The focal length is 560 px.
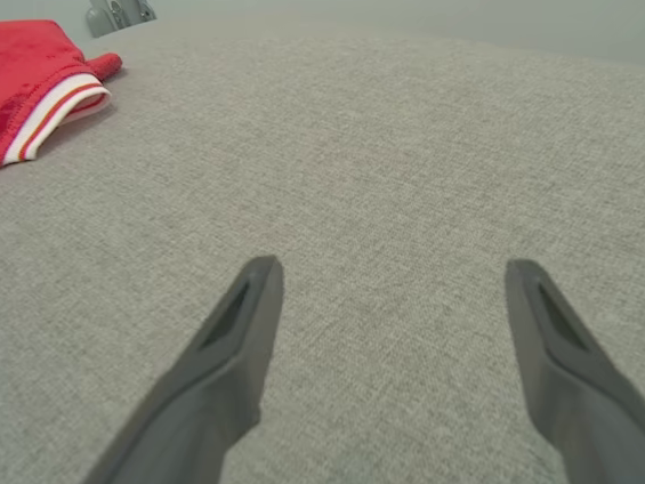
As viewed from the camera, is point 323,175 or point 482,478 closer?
point 482,478

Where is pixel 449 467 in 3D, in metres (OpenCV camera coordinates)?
(0.029, 0.051, 0.128)

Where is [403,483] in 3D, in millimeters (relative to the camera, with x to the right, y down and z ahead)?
(19, 55, 129)

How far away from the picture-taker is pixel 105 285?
20.7cm

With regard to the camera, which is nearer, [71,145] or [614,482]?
[614,482]

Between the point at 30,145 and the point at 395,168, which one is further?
the point at 30,145

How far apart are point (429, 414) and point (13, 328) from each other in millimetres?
147

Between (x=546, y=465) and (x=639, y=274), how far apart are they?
0.07 metres

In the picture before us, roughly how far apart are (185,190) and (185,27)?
10.57 inches

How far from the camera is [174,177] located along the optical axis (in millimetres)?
253

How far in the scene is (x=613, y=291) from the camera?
0.15 meters

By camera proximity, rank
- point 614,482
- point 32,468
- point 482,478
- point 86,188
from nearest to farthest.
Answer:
point 614,482, point 482,478, point 32,468, point 86,188

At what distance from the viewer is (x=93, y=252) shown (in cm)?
22.4

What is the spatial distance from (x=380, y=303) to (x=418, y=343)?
0.02 m

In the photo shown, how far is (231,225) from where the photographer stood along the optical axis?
0.22m

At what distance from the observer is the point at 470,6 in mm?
622

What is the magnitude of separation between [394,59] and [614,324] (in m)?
0.21

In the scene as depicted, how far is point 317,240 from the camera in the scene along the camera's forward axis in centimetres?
19.9

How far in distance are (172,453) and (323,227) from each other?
13.9 cm

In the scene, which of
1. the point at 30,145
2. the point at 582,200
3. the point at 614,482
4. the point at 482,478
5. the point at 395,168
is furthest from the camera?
the point at 30,145

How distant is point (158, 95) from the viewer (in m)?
0.33

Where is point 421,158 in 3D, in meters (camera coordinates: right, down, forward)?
(0.040, -0.034, 0.225)

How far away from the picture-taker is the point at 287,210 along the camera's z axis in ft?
0.71
